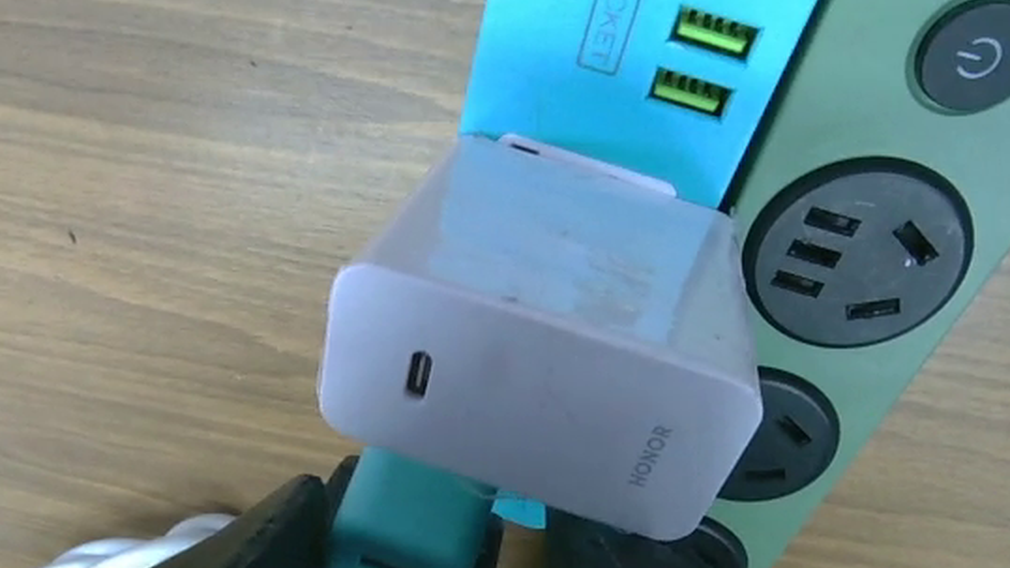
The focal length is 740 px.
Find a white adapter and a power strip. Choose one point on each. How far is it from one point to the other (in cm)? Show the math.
White adapter: at (542, 364), depth: about 9.5 cm
Power strip: at (879, 246), depth: about 12.7 cm
Difference in the image plane: about 6.6 cm
Depth difference = 12.7 - 9.5 = 3.2 cm
Straight-line distance = sqrt(difference in the image plane^2 + depth difference^2) = sqrt(6.6^2 + 3.2^2) = 7.3 cm
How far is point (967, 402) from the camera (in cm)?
17.7
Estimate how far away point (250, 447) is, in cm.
25.0
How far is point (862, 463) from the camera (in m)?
0.195
